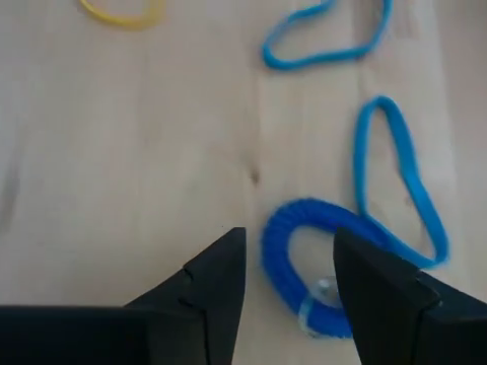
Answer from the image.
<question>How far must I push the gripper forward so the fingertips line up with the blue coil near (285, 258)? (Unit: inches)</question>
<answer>0.4</answer>
